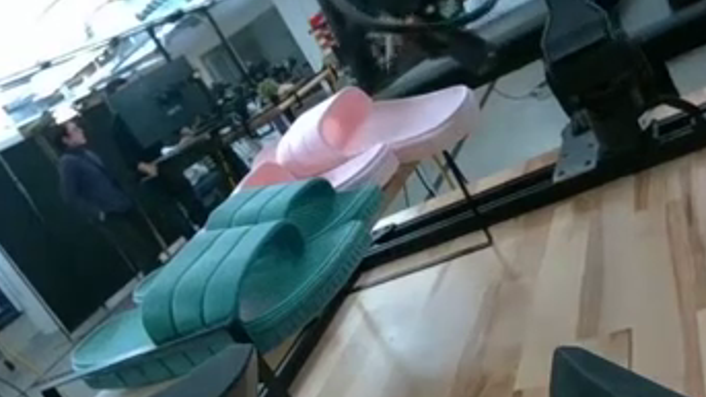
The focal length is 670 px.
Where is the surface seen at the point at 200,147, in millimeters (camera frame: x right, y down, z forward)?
(-1072, -354, 4725)

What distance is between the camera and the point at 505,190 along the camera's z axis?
81.5 cm

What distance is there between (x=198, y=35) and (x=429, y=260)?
14.565ft

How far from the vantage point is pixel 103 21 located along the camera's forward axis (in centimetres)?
489.4

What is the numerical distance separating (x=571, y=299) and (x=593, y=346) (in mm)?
78

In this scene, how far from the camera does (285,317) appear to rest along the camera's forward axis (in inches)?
15.85

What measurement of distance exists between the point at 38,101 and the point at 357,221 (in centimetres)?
491.0

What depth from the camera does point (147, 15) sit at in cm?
498.7

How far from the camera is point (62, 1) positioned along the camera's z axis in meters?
4.752

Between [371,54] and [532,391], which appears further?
[371,54]

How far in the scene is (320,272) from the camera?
422 millimetres

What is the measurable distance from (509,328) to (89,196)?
436.1 cm

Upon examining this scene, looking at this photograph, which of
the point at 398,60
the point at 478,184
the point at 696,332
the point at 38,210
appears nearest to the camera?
the point at 696,332

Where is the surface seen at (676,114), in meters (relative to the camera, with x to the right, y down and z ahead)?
(0.351, -0.091, 0.736)

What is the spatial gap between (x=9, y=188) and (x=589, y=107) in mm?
4449

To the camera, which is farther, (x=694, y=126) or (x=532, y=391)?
(x=694, y=126)

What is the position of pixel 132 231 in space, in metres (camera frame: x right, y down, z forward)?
(-1.551, 0.236, 4.669)

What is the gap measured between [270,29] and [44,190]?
77.64 inches

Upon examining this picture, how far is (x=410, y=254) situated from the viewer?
0.860m

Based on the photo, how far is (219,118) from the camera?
15.688 feet

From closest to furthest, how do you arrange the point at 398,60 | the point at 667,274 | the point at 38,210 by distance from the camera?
the point at 667,274, the point at 398,60, the point at 38,210

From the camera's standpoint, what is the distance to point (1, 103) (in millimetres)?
4680

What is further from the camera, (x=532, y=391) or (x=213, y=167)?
(x=213, y=167)
